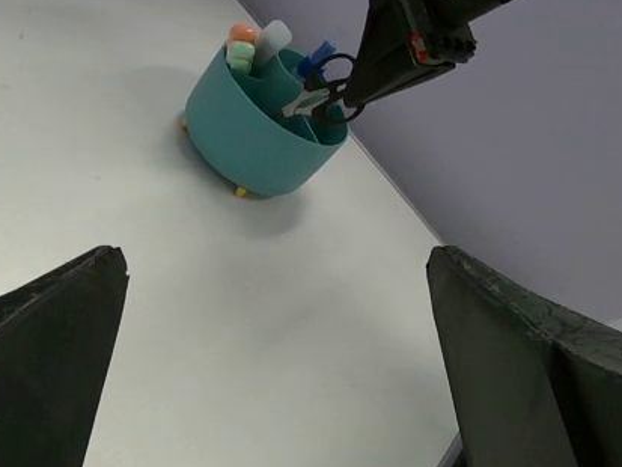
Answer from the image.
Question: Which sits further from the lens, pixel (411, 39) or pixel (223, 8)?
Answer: Pixel (223, 8)

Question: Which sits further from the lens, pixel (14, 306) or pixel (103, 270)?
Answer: Pixel (103, 270)

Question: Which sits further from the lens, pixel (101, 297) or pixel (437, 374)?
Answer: Pixel (437, 374)

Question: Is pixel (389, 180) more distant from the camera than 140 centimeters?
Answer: No

